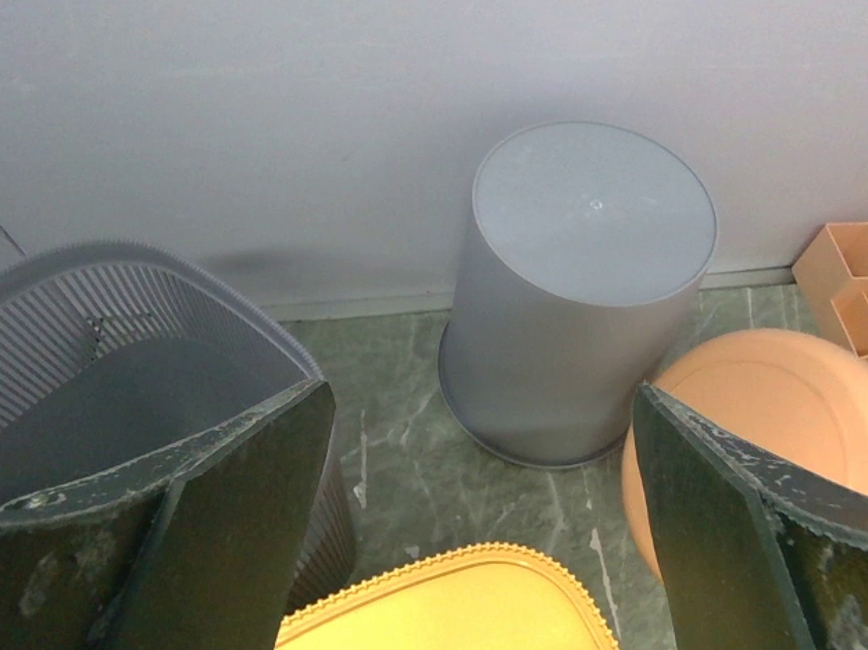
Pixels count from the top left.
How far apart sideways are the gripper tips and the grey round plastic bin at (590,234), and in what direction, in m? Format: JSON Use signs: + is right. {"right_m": 0.068}
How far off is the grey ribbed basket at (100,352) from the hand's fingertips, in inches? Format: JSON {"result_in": 16.1}
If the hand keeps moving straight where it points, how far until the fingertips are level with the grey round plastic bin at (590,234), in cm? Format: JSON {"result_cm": 25.5}
